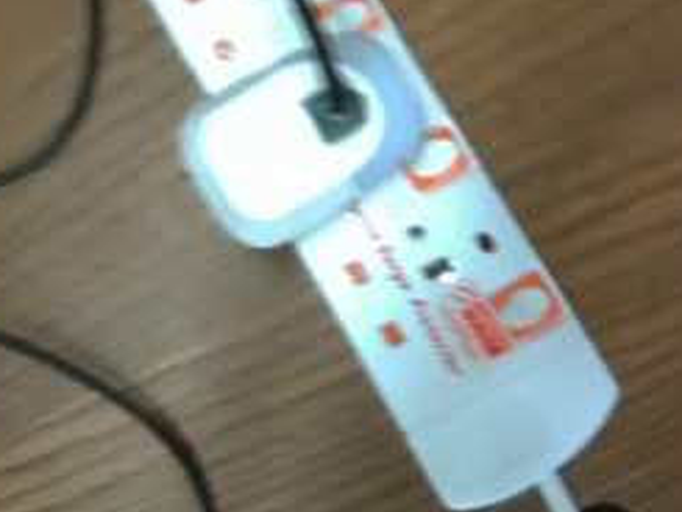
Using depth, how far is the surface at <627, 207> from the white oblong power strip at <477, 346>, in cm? Approx. 7.5 cm.
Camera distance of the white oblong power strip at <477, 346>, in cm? Approx. 29.9 cm.
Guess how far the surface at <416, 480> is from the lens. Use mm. Approx. 324 mm.
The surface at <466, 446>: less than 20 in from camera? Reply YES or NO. YES.
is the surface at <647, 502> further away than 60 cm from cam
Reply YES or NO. NO.
